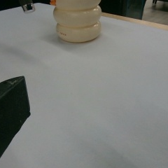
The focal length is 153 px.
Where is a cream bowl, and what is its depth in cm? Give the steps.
Position in the image: (78, 21)
Edges: (55, 17), (100, 16)
Size in pixels = sqrt((100 - 55)^2 + (17 - 16)^2) = 45 px
Physical size ≈ 9.2 cm
Distance from the camera = focal length * physical size / size in pixels = 153 * 9.2 / 45 = 31.3 cm
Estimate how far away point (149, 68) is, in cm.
24.7
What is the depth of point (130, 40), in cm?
33.6
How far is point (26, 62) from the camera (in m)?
0.272
